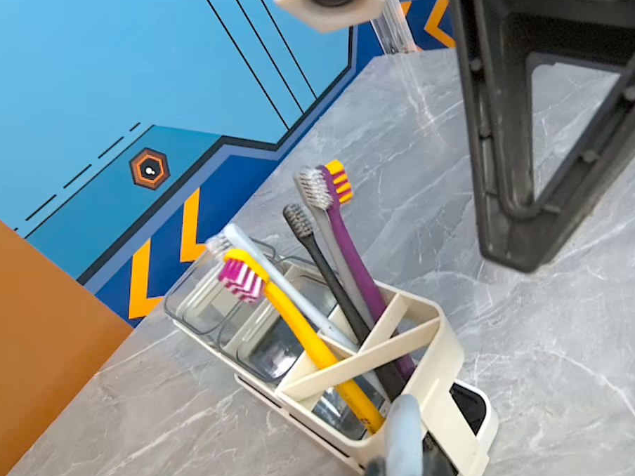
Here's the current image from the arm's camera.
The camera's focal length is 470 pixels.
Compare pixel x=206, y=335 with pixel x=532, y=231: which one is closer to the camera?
Pixel x=532, y=231.
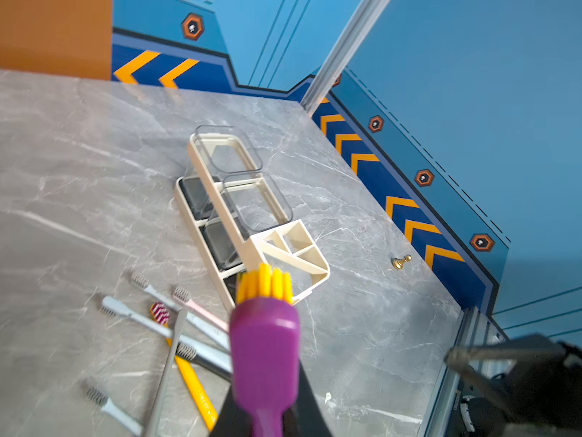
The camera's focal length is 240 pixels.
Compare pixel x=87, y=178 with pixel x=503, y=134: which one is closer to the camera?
Pixel x=87, y=178.
